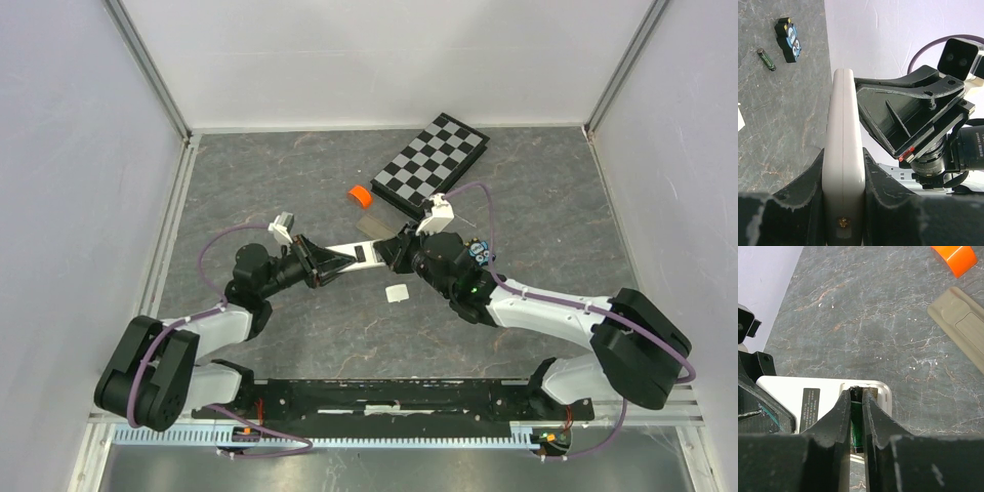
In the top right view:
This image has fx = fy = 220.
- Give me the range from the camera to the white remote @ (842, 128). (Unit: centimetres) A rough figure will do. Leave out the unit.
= 11
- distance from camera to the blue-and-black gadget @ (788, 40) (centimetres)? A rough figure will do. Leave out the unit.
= 39
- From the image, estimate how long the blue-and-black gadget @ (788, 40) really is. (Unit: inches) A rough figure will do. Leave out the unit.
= 3
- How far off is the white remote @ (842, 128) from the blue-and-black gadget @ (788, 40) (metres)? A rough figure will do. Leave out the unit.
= 0.33
